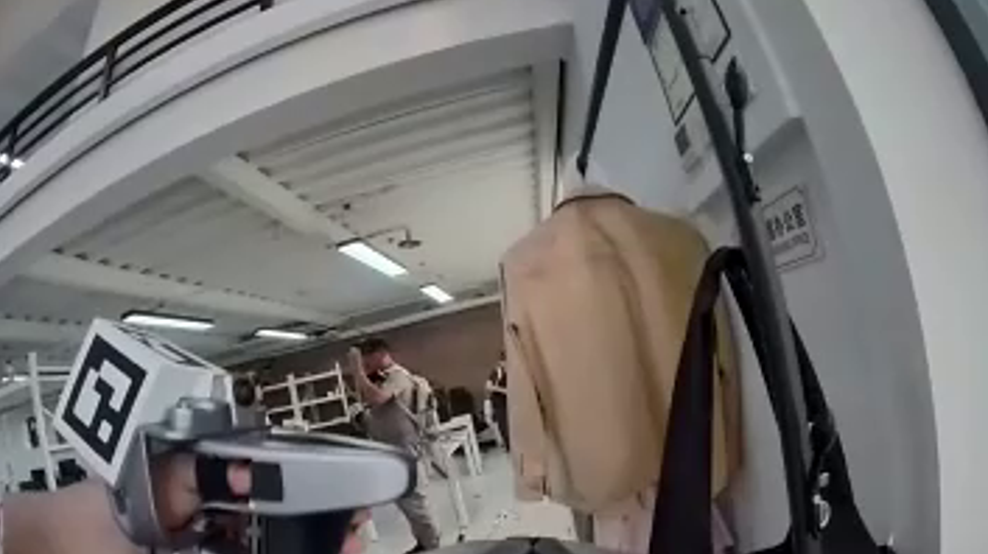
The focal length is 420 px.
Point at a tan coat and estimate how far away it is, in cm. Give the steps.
Position in the image: (597, 289)
Endpoints: (551, 495), (619, 197)
Size in pixels = sqrt((619 - 551)^2 + (495 - 197)^2) = 306 px
Actual size ≈ 72.1 cm
Distance = focal length * actual size / size in pixels = 420 * 72.1 / 306 = 99.0 cm
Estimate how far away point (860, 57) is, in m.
0.38
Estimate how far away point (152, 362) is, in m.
0.16
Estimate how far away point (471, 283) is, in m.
5.74
